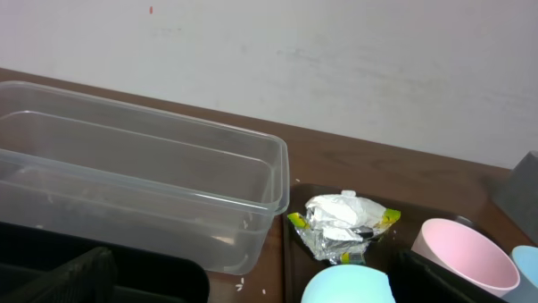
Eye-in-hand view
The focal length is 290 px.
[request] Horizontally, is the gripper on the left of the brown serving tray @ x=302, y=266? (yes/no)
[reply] Yes.
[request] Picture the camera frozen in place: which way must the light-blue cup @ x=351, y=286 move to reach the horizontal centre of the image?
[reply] left
